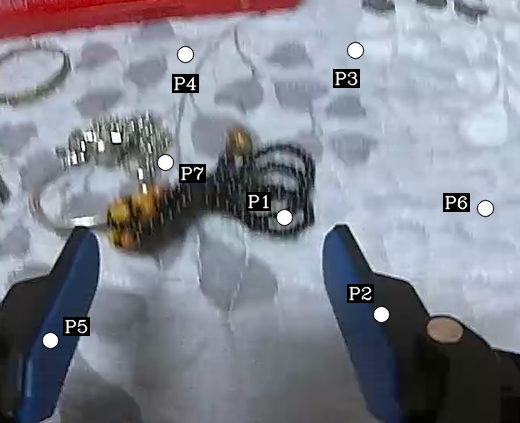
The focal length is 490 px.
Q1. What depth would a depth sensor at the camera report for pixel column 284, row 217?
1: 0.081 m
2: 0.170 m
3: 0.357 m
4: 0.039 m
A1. 2

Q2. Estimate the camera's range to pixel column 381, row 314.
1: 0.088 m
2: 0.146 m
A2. 1

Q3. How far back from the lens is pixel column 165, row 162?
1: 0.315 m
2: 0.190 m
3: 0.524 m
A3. 2

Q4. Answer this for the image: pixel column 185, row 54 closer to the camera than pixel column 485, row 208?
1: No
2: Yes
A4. 1

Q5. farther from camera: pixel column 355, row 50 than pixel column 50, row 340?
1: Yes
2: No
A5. 1

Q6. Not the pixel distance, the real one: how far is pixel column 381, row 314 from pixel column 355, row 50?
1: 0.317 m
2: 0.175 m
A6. 2

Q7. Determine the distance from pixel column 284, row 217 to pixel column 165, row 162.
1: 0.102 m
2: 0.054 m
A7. 2

